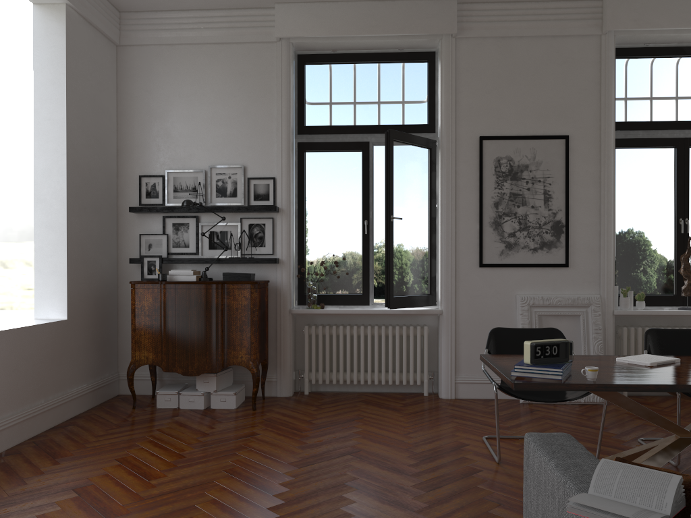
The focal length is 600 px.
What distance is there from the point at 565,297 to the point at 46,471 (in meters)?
4.75

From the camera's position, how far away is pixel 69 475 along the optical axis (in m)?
3.84

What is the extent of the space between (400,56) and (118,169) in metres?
3.20

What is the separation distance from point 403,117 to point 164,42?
2597mm

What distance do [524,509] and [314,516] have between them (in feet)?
3.97

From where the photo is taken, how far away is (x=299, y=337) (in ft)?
21.5

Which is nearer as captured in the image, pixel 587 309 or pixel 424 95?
pixel 587 309

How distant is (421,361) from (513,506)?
3.17 meters

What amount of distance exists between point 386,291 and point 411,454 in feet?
6.32

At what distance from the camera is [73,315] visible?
5.37m

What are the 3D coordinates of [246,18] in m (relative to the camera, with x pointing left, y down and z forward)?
(1.01, -2.60, 6.12)

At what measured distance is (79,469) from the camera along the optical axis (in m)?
3.96

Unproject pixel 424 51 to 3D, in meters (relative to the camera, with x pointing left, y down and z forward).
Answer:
(-0.83, -2.34, 6.34)

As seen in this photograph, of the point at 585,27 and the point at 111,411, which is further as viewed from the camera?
the point at 585,27

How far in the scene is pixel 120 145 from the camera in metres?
6.26

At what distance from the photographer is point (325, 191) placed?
643 centimetres

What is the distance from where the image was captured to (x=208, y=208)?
19.8ft

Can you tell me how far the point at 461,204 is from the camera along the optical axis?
6067 millimetres

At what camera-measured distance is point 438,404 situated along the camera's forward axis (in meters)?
5.83

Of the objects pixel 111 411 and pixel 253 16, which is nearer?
pixel 111 411

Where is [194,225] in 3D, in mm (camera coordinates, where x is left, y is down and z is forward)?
(1560, -481, 6190)
